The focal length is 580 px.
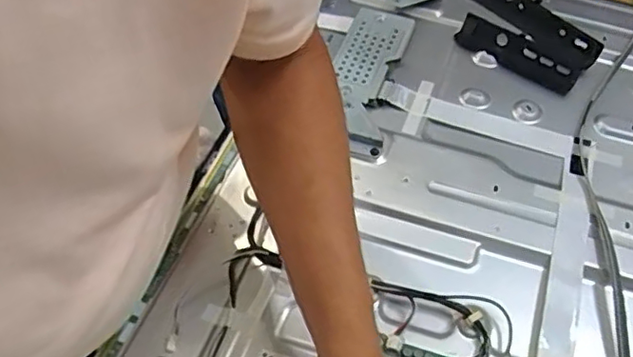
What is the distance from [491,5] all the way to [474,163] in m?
0.234

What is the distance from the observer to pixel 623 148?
57.8 cm

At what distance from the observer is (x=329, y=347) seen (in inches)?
14.41

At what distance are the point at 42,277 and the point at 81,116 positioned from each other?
10.2 cm

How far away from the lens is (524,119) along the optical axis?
0.605 meters

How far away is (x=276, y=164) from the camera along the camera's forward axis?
39.4 cm

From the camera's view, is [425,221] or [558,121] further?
[558,121]

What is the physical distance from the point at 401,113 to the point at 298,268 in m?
0.274

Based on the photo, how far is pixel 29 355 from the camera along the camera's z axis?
345 millimetres

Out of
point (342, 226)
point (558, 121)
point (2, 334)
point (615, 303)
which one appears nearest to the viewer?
point (2, 334)

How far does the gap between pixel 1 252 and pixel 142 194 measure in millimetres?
65

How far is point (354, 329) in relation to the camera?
36.1 centimetres

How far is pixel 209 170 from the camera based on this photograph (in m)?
0.584

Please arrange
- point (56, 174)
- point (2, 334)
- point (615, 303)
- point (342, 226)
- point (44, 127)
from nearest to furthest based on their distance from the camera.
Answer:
point (44, 127), point (56, 174), point (2, 334), point (342, 226), point (615, 303)

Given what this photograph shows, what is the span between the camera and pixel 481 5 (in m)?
0.684

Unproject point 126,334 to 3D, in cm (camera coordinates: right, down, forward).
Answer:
(-14.6, 12.3, 49.3)

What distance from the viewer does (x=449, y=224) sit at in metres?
0.533

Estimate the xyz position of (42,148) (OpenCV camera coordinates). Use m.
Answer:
(-0.110, -0.012, 0.261)

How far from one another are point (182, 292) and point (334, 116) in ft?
0.697

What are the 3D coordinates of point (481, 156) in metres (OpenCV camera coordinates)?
(0.168, -0.022, 0.574)

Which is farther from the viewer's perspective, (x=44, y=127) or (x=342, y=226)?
(x=342, y=226)

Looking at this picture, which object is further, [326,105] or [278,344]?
[278,344]

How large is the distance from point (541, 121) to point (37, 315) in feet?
1.617
